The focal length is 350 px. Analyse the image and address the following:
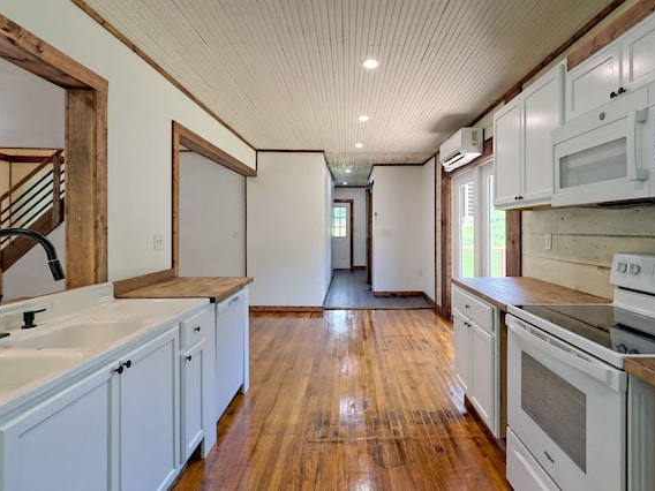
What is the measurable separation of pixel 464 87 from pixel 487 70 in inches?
12.3

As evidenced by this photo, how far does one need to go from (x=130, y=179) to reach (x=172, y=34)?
96 centimetres

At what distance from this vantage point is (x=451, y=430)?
7.31 ft

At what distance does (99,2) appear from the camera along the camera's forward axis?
1.90 metres

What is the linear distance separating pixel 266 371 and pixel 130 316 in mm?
1785

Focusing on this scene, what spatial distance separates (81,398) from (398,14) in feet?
7.68

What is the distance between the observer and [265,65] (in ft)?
8.71

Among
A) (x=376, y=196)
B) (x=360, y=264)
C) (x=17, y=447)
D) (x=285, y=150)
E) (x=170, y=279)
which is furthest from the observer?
(x=360, y=264)

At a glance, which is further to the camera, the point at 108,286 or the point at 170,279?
the point at 170,279

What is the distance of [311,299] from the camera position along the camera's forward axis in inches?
216

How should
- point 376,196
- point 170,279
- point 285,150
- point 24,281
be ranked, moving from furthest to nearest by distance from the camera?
point 376,196, point 285,150, point 24,281, point 170,279

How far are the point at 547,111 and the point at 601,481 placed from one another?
71.6 inches

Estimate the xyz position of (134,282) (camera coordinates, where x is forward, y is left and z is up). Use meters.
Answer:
(2.25, 1.24, -0.24)

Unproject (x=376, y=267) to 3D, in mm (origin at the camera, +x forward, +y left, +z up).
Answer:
(6459, -907, -417)

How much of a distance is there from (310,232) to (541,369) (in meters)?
4.22

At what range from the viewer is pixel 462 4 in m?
1.92

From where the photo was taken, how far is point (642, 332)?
1.29 metres

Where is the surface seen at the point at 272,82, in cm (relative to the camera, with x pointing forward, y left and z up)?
(296, 46, 138)

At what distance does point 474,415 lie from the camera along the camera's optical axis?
240 cm

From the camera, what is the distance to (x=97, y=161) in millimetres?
1948

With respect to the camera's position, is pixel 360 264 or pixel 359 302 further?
pixel 360 264

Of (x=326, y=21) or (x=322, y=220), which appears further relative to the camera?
(x=322, y=220)

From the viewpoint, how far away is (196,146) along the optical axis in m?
3.39
